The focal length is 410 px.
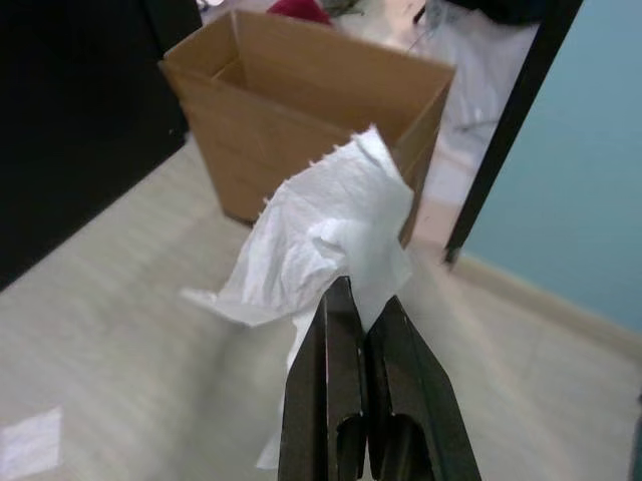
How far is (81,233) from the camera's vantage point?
950mm

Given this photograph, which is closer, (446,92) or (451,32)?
(446,92)

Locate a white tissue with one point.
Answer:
[326,235]

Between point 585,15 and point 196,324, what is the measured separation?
77.1 centimetres

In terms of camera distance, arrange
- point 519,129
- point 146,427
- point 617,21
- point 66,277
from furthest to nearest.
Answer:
1. point 66,277
2. point 146,427
3. point 519,129
4. point 617,21

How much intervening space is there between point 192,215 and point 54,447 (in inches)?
20.26

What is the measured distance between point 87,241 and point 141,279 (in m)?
0.19

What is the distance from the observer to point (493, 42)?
2.487 ft

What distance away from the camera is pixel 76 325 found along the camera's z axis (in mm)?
833

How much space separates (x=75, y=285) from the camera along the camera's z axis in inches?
34.69

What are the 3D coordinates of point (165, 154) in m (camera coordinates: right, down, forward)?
(-0.407, -0.213, 1.063)

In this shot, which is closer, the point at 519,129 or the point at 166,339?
the point at 519,129

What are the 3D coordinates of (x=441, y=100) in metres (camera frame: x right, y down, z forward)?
(0.181, -0.203, 0.608)

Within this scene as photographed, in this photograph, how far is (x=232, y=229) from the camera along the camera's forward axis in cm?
93.6

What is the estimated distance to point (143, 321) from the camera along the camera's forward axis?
82.7cm

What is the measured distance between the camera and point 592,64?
1.450ft

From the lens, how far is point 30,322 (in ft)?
2.76

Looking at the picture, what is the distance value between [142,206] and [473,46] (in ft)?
2.71
